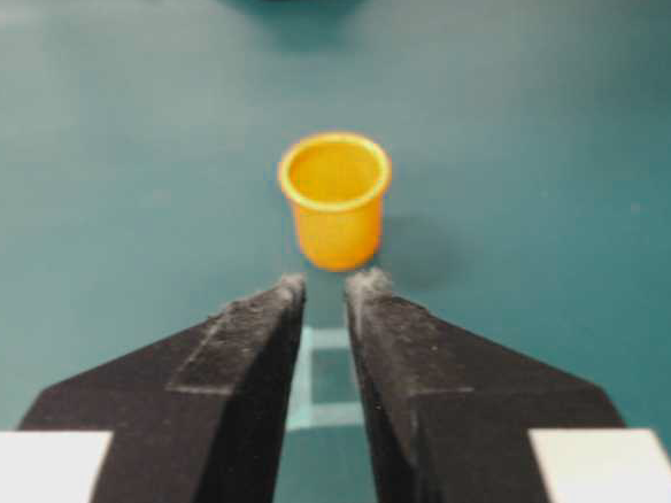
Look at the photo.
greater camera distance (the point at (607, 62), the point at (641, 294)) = the point at (607, 62)
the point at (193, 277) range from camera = 42.1 cm
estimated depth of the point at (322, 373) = 38.8 cm
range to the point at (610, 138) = 46.9 cm
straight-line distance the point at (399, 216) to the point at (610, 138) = 14.5 cm
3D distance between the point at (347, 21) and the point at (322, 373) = 28.2 cm
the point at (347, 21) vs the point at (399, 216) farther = the point at (347, 21)
